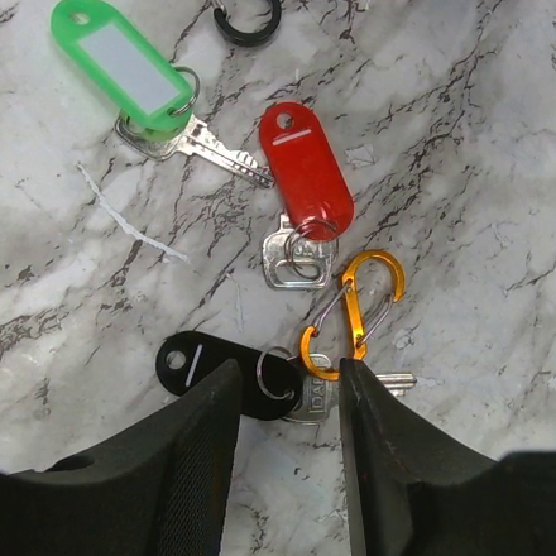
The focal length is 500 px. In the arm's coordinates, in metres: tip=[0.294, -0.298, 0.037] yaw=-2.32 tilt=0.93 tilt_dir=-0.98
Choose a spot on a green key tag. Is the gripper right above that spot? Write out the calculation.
Green key tag: at (123, 62)
Going straight down, the gripper lands at: (276, 364)
Error right in the picture: about -0.049 m
Error up in the picture: about 0.094 m
Picture right, in the arm's axes = (cos(yaw), sin(yaw)) = (cos(-2.32), sin(-2.32)) = (-0.681, -0.732)
Picture up, in the arm's axes = (-sin(yaw), cos(yaw)) = (0.732, -0.681)
Move = error right * picture right + error up * picture up = -0.049 * (-0.681, -0.732) + 0.094 * (0.732, -0.681) = (0.102, -0.028) m
New position = tip + move = (0.294, -0.298) + (0.102, -0.028) = (0.396, -0.326) m
Distance to move = sqrt(0.102^2 + (-0.028)^2) = 0.106 m
Lined up (within 0.02 m)? 0.106 >= 0.02, so no
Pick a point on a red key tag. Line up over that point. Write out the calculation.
Red key tag: at (319, 204)
Going straight down, the gripper lands at: (276, 364)
Error right in the picture: about 0.014 m
Error up in the picture: about 0.054 m
Picture right, in the arm's axes = (cos(yaw), sin(yaw)) = (cos(-2.32), sin(-2.32)) = (-0.681, -0.732)
Picture up, in the arm's axes = (-sin(yaw), cos(yaw)) = (0.732, -0.681)
Move = error right * picture right + error up * picture up = 0.014 * (-0.681, -0.732) + 0.054 * (0.732, -0.681) = (0.030, -0.047) m
New position = tip + move = (0.294, -0.298) + (0.030, -0.047) = (0.324, -0.345) m
Distance to move = sqrt(0.030^2 + (-0.047)^2) = 0.056 m
Already lined up (within 0.02 m)? 0.056 >= 0.02, so no
